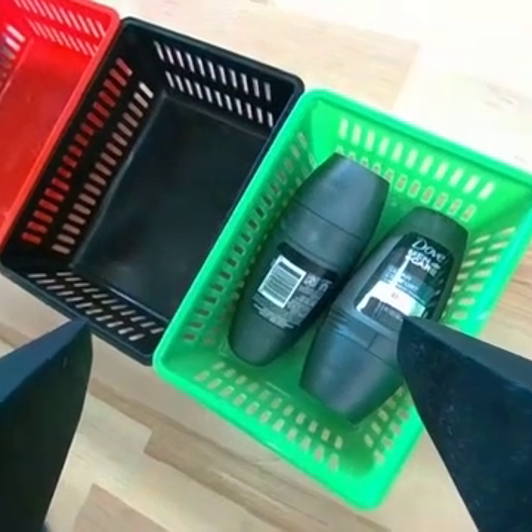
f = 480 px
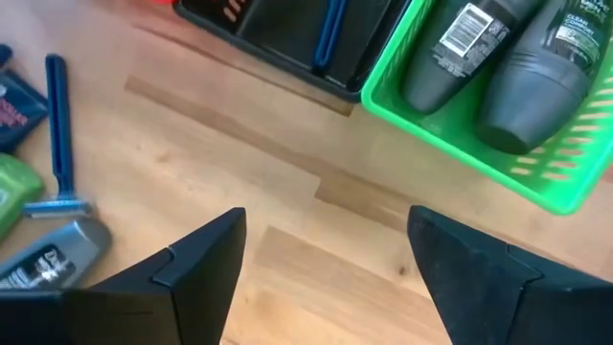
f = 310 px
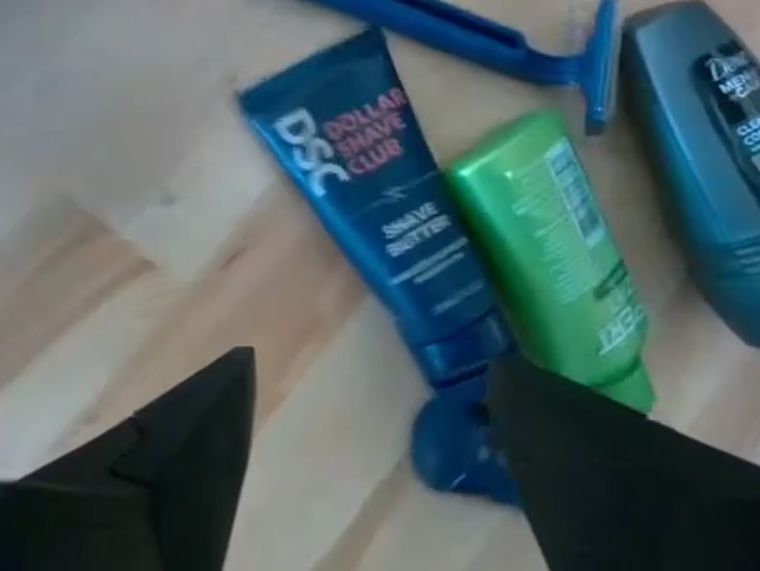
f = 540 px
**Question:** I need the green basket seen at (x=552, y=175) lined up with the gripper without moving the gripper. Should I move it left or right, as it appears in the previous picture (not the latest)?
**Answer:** Left

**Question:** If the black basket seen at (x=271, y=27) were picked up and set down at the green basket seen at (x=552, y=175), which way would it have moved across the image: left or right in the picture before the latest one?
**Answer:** Right

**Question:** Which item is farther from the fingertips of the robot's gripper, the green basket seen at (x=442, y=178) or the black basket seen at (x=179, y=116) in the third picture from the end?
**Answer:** The black basket

